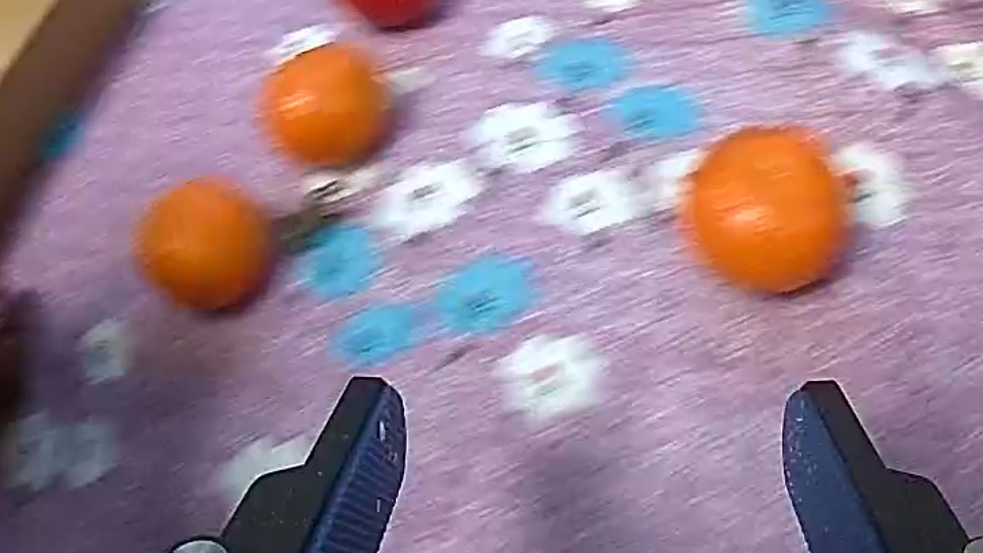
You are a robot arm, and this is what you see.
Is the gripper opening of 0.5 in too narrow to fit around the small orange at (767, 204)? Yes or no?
Yes
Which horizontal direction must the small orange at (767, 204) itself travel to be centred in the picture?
Left
